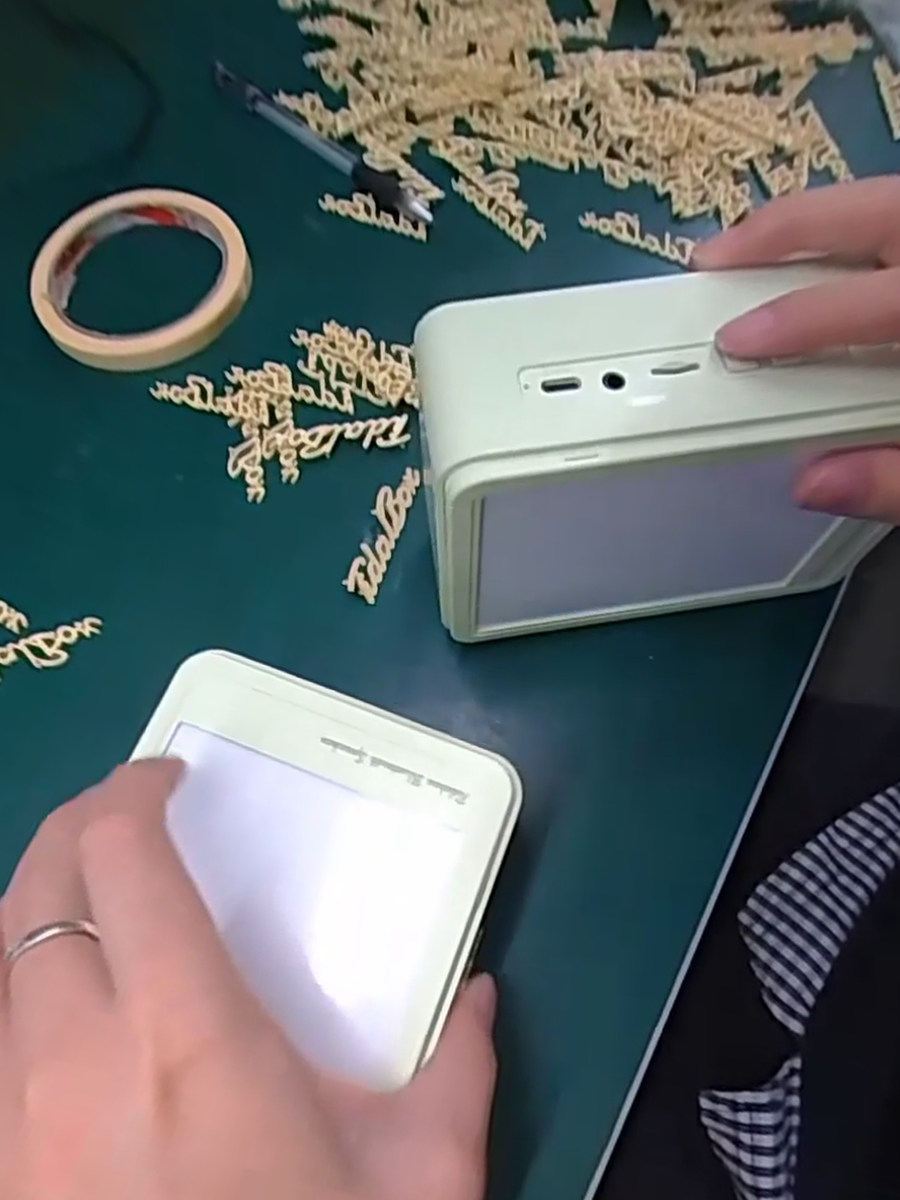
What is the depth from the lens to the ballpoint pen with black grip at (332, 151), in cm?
37.3
